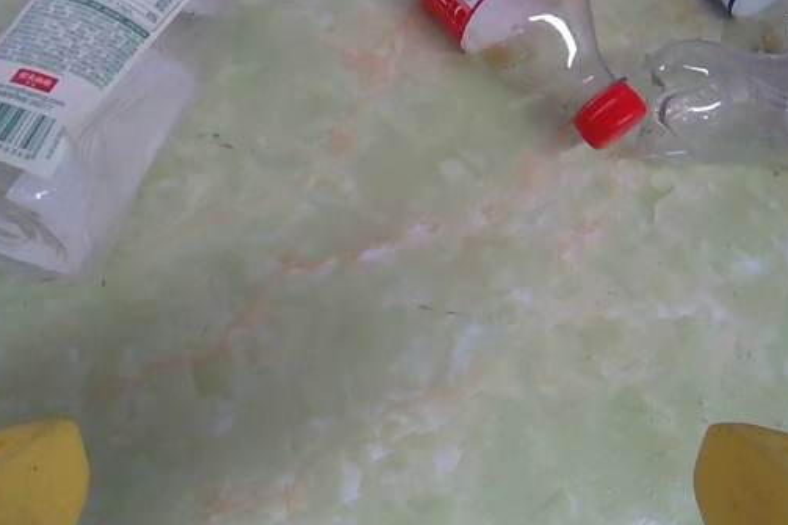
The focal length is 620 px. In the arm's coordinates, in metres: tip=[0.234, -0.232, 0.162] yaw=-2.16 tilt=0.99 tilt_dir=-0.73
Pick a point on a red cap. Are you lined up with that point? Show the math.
Red cap: pixel (610, 116)
Going straight down, the gripper lands at: (305, 482)
Gap right in the image ≈ 0.120 m
Gap up in the image ≈ 0.149 m
Image right, in the arm's axes = (cos(yaw), sin(yaw)) = (cos(-2.16), sin(-2.16)) = (-0.556, -0.831)
Image up, in the arm's axes = (-sin(yaw), cos(yaw)) = (0.831, -0.556)
Move = gap right × image right + gap up × image up = 0.120 × (-0.556, -0.831) + 0.149 × (0.831, -0.556) = (0.057, -0.183) m
Goal = tip + move = (0.234, -0.232) + (0.057, -0.183) = (0.291, -0.415) m
Length of the move = √(0.057² + (-0.183)²) = 0.192 m
Lined up (within 0.02 m)? 0.192 ≥ 0.02, so no
